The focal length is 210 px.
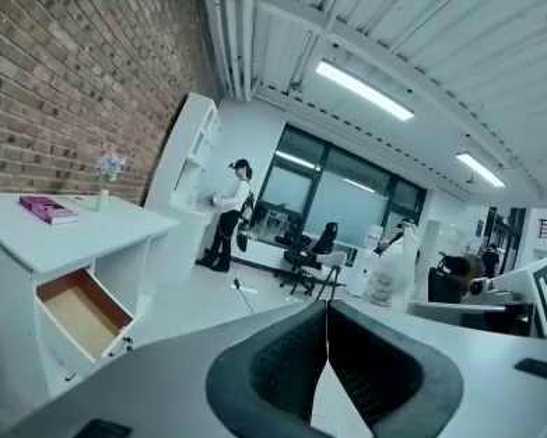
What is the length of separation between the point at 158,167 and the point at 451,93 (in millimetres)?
3398

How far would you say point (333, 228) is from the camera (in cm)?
336.0

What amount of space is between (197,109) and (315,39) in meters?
1.528

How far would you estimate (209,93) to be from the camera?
8.982 feet

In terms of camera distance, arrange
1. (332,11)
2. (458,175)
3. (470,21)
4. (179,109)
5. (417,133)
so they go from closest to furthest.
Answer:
1. (470,21)
2. (332,11)
3. (179,109)
4. (417,133)
5. (458,175)

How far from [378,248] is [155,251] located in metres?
3.446

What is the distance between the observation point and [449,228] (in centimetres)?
364.2

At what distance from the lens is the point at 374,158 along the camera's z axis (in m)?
3.816

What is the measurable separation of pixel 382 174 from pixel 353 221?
4.060 feet

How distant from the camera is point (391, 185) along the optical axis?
398.2cm

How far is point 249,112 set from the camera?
11.221 ft

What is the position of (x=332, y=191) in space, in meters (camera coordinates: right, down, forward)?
(1.135, -0.544, 3.988)

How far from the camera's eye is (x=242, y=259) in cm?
368.9

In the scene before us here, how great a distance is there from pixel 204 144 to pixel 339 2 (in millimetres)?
2145

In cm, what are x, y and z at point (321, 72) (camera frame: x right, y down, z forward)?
(44.0, -155.3, 188.4)

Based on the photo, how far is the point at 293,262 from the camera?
3.319 m

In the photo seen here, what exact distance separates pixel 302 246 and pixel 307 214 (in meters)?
0.617

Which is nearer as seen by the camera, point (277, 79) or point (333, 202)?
point (277, 79)

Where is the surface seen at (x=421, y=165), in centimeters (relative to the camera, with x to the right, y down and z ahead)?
(316.2, -112.6, 373.0)

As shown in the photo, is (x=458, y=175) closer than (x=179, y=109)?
No

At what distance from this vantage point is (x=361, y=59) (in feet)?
6.032

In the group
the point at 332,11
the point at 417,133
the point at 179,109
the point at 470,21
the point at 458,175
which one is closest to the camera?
the point at 470,21

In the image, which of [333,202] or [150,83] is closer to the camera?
[150,83]
